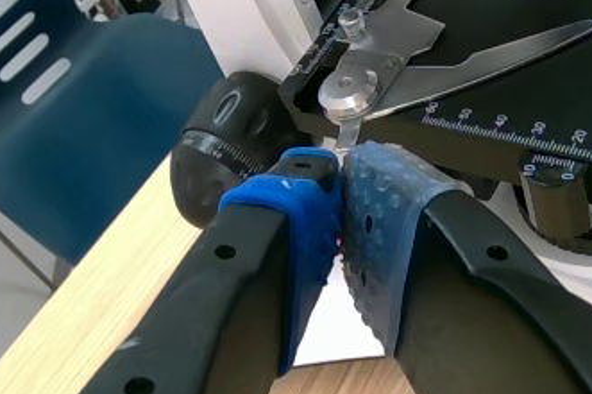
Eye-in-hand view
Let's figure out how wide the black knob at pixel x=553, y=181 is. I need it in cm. Roughly 1.3 cm.
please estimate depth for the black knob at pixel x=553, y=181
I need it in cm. Roughly 16.2 cm.
